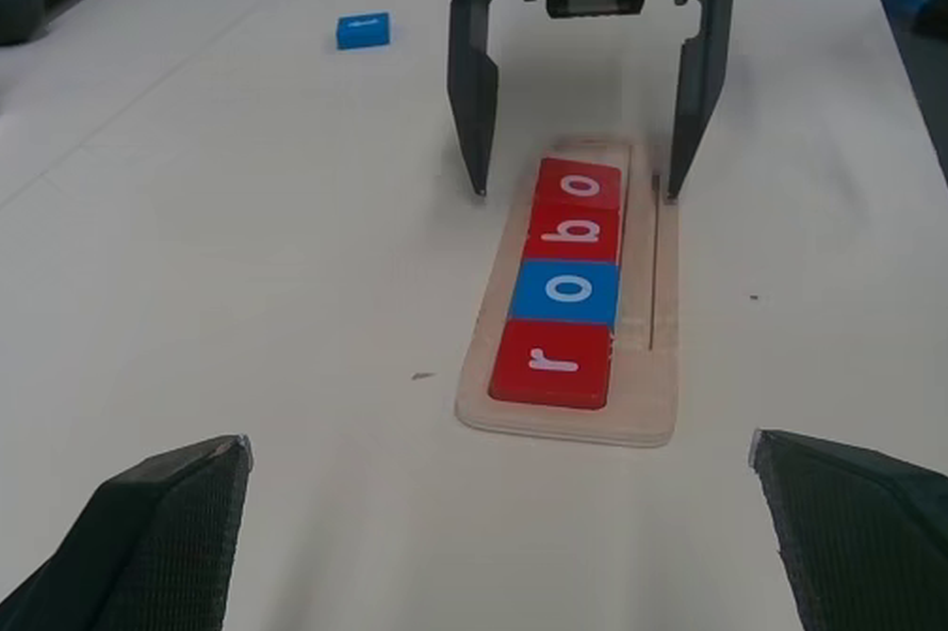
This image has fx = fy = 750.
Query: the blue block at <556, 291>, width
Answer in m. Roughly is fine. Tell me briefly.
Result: The blue block at <556, 291> measures 0.04 metres across.
